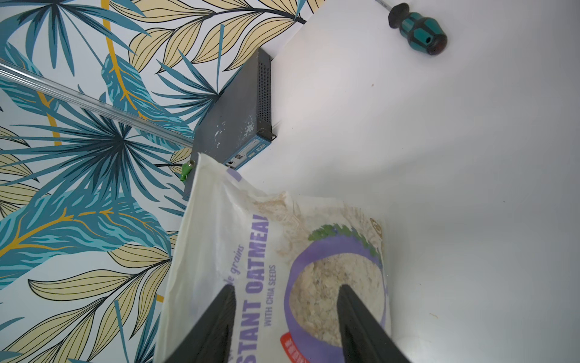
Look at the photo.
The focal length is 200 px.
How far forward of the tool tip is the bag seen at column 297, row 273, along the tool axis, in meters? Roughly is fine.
Around 0.04 m forward.
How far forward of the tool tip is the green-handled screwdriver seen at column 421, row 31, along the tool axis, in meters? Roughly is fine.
Around 0.22 m forward.
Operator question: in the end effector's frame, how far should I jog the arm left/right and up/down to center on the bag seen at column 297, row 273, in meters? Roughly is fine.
Aligning the claw with the bag seen at column 297, row 273 in the gripper's own frame takes 0.01 m to the right and 0.03 m down.
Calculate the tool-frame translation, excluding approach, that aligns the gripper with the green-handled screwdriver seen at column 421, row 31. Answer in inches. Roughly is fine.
Move the gripper 6 in to the right and 5 in up.
